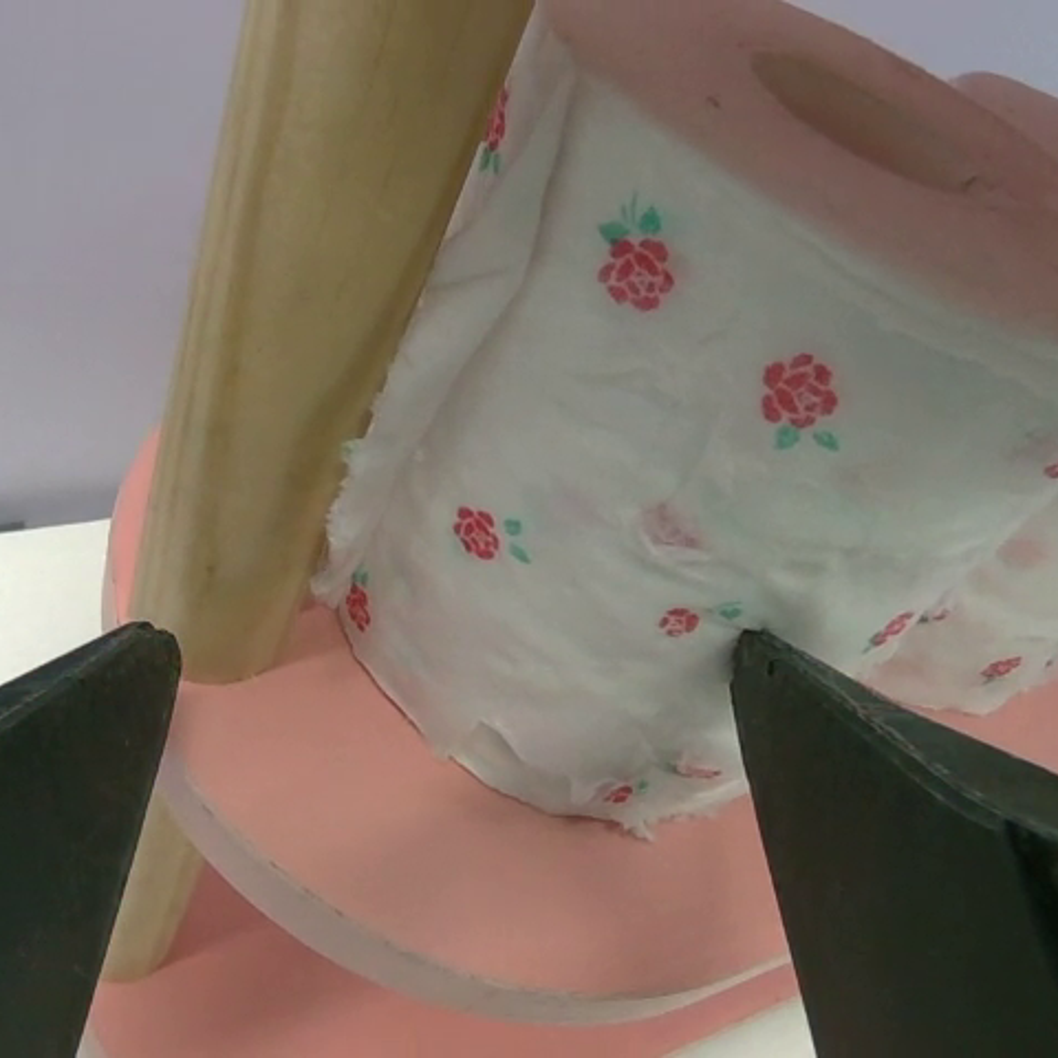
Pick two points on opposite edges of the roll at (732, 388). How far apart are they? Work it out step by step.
True size ~ 14.4 cm
Endpoints: (481, 777), (934, 77)
Size in pixels = sqrt((934 - 481)**2 + (777 - 77)**2) = 834 px
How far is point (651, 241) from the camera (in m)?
0.108
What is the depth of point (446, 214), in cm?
11.4
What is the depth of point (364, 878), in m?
0.156
